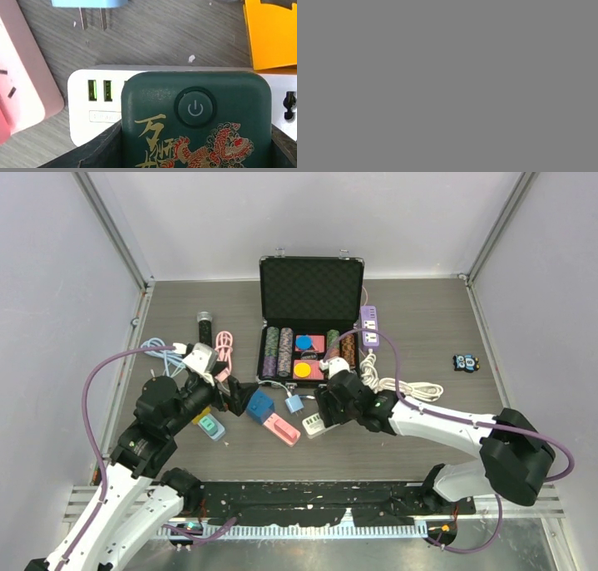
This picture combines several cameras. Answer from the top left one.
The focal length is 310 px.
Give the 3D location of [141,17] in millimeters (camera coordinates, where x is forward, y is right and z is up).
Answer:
(203, -3, 42)

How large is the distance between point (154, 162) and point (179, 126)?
0.052 ft

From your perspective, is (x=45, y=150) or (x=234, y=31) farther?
(x=45, y=150)

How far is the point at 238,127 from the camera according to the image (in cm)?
10.6

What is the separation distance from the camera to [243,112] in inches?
4.17

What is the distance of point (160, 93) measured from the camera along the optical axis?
11.1 centimetres

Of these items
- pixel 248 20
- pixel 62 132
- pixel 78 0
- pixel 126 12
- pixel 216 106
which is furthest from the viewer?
pixel 62 132

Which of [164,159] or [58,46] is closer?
[164,159]

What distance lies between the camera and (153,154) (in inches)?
4.40

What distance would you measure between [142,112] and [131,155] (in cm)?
1.6

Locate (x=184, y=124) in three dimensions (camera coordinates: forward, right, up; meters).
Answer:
(0.109, 0.013, -0.014)

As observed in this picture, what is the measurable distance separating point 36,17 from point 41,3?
0.011 metres

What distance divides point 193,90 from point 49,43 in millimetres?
143

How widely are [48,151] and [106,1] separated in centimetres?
12.0

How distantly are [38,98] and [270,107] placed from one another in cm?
14.4

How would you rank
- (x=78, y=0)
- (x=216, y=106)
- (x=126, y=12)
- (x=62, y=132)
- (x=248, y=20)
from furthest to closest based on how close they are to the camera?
(x=62, y=132), (x=126, y=12), (x=78, y=0), (x=248, y=20), (x=216, y=106)

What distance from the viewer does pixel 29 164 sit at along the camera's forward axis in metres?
0.241

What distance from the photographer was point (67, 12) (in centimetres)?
21.6

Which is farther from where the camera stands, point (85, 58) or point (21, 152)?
point (21, 152)

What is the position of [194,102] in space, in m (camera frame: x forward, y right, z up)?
(0.108, 0.017, -0.007)

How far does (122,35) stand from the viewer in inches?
8.19

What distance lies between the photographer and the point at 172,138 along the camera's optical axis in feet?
0.361

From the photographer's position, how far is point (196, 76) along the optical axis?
0.363ft
